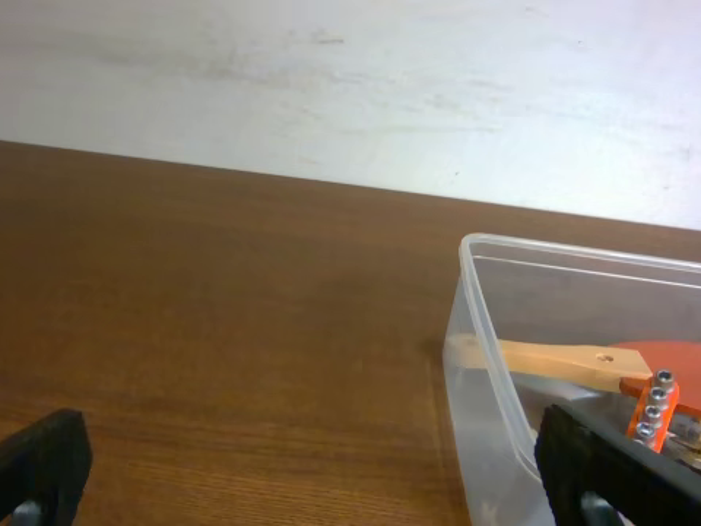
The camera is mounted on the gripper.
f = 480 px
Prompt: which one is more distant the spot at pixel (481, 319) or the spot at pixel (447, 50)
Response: the spot at pixel (447, 50)

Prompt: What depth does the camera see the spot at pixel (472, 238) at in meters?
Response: approx. 0.327 m

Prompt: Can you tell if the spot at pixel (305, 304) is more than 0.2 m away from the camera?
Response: yes

